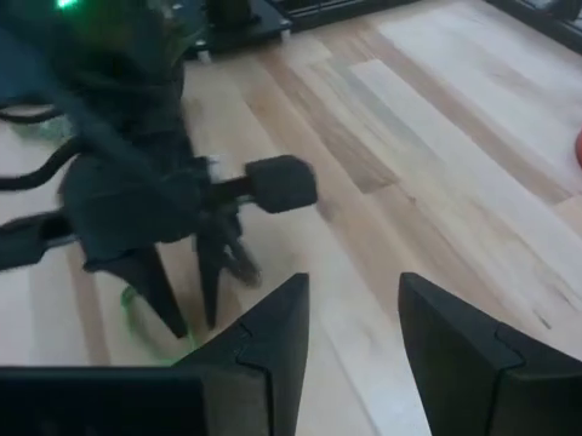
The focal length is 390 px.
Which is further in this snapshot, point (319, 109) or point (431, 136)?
point (319, 109)

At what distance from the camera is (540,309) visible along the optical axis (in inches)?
10.37

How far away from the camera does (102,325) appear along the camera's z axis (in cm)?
27.8

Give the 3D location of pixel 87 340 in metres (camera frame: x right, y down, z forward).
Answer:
(-0.135, 0.082, 0.271)

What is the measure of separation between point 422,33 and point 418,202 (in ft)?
0.986

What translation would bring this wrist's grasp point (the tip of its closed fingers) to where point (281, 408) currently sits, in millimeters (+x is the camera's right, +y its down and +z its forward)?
(-20, 14, -39)

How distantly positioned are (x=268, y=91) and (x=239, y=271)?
23.3 centimetres

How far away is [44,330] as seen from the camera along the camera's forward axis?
27.9 centimetres

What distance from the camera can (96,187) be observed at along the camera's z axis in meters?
0.184

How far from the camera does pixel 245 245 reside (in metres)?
0.313

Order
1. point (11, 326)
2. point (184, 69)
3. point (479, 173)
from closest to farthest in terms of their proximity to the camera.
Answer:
point (11, 326)
point (479, 173)
point (184, 69)

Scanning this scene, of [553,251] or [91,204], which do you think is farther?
[553,251]

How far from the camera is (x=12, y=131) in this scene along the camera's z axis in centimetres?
41.9

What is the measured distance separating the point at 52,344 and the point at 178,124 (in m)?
0.174

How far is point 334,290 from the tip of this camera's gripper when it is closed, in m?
0.179

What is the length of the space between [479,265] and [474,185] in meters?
0.084

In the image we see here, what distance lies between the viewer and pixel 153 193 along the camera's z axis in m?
0.178

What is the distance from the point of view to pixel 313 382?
0.245m

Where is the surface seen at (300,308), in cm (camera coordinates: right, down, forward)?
(0.2, 1.9, 8.5)

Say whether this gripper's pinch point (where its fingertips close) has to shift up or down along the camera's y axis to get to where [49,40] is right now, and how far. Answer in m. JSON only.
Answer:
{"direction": "up", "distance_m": 0.080}

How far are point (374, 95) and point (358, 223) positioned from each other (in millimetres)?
181

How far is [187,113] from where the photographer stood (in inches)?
16.67

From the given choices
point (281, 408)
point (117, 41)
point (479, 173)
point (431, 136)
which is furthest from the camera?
point (431, 136)

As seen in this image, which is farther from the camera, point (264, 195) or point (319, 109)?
point (319, 109)

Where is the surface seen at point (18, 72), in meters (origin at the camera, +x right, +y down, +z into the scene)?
(-0.094, -0.051, 0.142)

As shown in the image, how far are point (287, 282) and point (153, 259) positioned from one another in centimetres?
16.1

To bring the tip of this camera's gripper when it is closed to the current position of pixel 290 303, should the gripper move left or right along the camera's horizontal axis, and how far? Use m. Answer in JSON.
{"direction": "left", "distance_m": 0.018}
